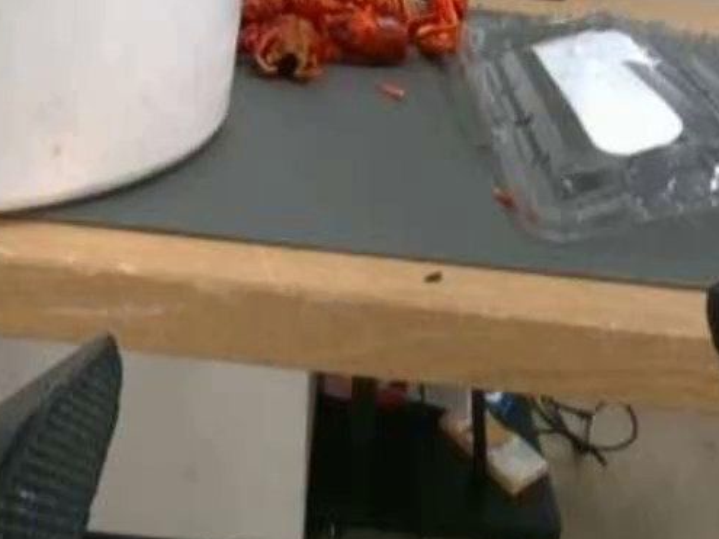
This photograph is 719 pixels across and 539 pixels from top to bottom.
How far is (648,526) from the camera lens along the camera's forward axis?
132.6cm

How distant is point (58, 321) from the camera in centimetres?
21.9

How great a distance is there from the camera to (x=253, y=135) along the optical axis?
305 millimetres

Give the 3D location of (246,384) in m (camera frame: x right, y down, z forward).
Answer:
(-0.164, 0.125, 1.025)

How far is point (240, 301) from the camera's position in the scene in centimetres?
21.6

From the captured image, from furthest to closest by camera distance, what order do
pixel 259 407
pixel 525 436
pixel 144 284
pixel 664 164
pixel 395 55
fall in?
pixel 525 436, pixel 259 407, pixel 395 55, pixel 664 164, pixel 144 284

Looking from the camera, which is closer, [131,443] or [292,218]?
[292,218]

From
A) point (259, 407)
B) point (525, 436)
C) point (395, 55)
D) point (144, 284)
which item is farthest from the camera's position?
point (525, 436)

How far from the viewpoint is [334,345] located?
0.721ft

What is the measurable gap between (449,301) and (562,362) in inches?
1.50

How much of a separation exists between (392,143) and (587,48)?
10.3cm

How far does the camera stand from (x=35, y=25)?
0.663 feet

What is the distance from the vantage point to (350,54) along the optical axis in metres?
0.407

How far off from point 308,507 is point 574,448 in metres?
0.625

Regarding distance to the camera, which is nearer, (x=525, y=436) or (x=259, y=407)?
(x=259, y=407)

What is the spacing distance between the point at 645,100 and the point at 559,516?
114.2cm

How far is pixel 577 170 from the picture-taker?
265 millimetres

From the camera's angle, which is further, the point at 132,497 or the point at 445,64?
the point at 132,497

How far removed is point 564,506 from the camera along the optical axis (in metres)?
1.348

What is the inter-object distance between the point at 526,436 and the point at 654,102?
3.649 feet

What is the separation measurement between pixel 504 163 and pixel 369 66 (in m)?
0.145

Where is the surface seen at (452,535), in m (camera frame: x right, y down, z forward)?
(0.155, 0.332, 1.180)

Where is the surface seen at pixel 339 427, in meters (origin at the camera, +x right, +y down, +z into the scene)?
(-0.037, 0.218, 1.298)
